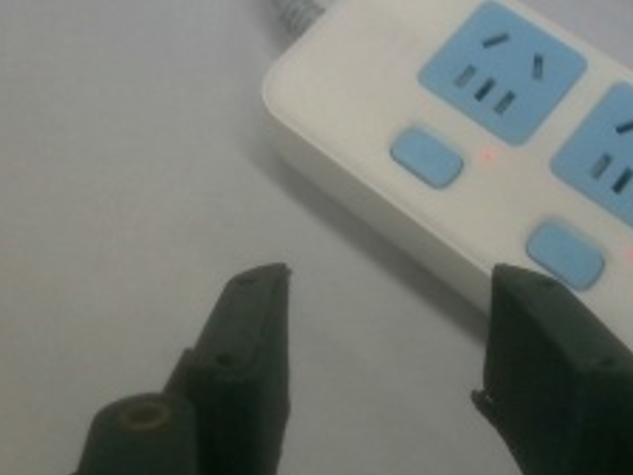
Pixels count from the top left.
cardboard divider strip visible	No
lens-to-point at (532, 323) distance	8.4 centimeters
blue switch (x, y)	(563, 250)
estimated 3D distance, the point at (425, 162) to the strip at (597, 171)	4.3 centimeters
